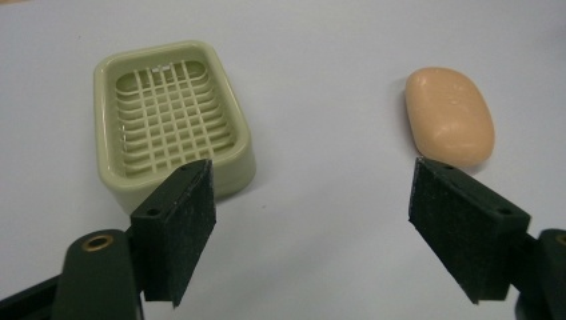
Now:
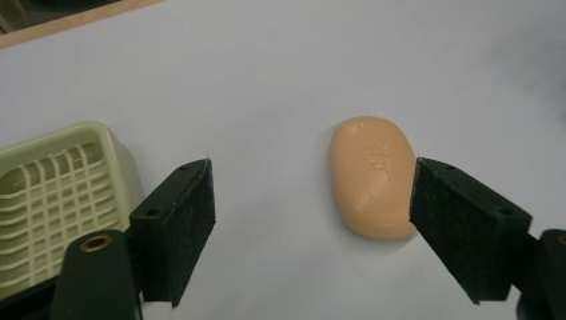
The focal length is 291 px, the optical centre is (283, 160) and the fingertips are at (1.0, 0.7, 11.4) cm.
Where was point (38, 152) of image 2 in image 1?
[150, 61]
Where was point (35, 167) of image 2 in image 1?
[146, 73]
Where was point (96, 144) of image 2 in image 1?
[201, 63]
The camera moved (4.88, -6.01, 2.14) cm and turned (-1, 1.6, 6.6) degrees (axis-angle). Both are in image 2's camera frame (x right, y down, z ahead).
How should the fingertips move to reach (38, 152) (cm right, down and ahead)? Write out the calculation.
Same point in image 1: (150, 61)
Lens distortion: small
Without the rotation = (150, 61) rotated by (1, -1.6, -6.6) degrees = (128, 71)
Disparity in x = 128 - 38 = 90 px
Pixels from centre = 128 - 283 = -155 px
Depth = (focal length * move right - pixels from centre * move ahead) / disparity = (291 * 4.88 - (-155) * 2.14) / 90 = (1420.08 - (-331.7)) / 90 = 1751.78 / 90 = 19.5 cm
Right of the camera: about -16.7 cm
Down from the camera: about -0.5 cm
From the fingertips = (right, down, depth) - fingertips = (-16.7, -0.5, 19.5) - (1.0, 0.7, 11.4) = (-17.7, -1.2, 8.1) cm
Between the fingers? no
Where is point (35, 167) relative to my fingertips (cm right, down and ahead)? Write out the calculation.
Same point in image 1: (146, 73)
Lens distortion: small
Without the rotation = (146, 73) rotated by (1, -1.6, -6.6) degrees = (126, 83)
Disparity in x = 126 - 35 = 91 px
Pixels from centre = 126 - 283 = -157 px
Depth = (focal length * move right - pixels from centre * move ahead) / disparity = (291 * 4.88 - (-157) * 2.14) / 91 = (1420.08 - (-335.98)) / 91 = 1756.06 / 91 = 19.3 cm
Right of the camera: about -16.7 cm
Down from the camera: about 0.5 cm
From the fingertips = (right, down, depth) - fingertips = (-16.7, 0.5, 19.3) - (1.0, 0.7, 11.4) = (-17.7, -0.2, 7.9) cm
Between the fingers? no
